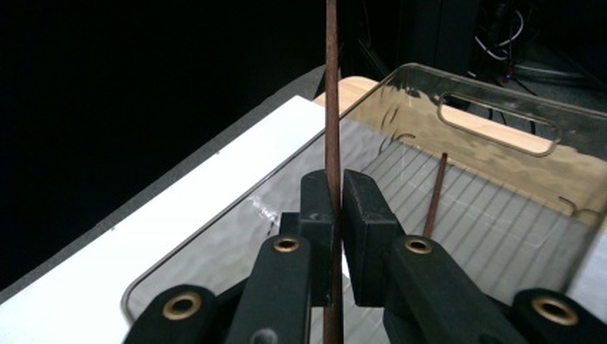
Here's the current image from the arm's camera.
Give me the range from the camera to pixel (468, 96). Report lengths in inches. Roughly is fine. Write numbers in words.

nine inches

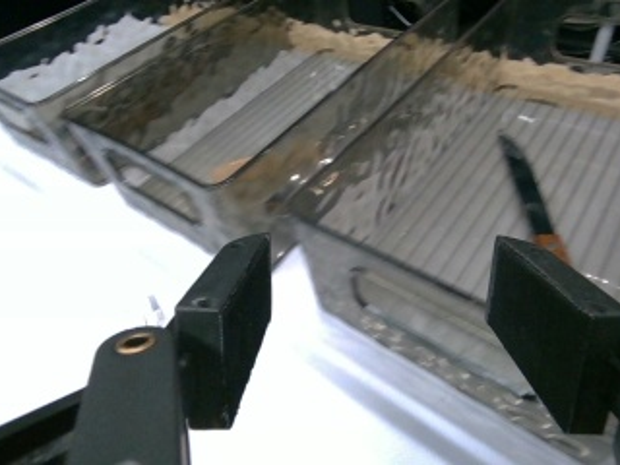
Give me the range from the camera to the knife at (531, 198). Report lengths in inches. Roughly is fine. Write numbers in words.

ten inches

